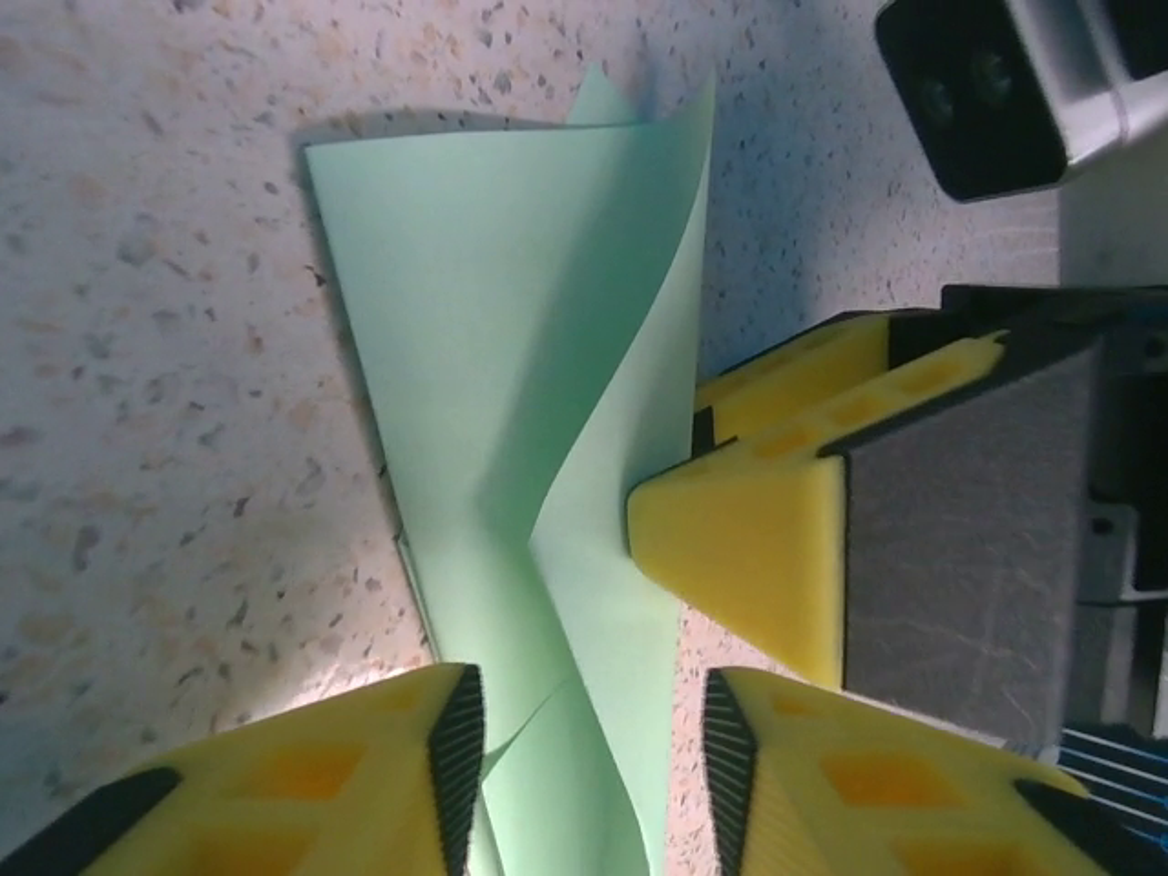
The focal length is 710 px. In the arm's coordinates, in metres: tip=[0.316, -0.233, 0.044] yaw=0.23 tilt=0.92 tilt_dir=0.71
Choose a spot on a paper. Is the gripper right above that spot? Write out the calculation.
Paper: at (521, 265)
Spot straight below the gripper: (433, 632)
Gap right in the picture ≈ 0.018 m
Gap up in the picture ≈ 0.061 m
Picture right, in the arm's axes = (cos(yaw), sin(yaw)) = (cos(0.23), sin(0.23)) = (0.974, 0.228)
Picture up, in the arm's axes = (-sin(yaw), cos(yaw)) = (-0.228, 0.974)
Move = gap right × picture right + gap up × picture up = 0.018 × (0.974, 0.228) + 0.061 × (-0.228, 0.974) = (0.004, 0.064) m
Goal = tip + move = (0.316, -0.233) + (0.004, 0.064) = (0.320, -0.169) m
Distance to move = √(0.004² + 0.064²) = 0.064 m
Lined up (within 0.02 m)? 0.064 ≥ 0.02, so no
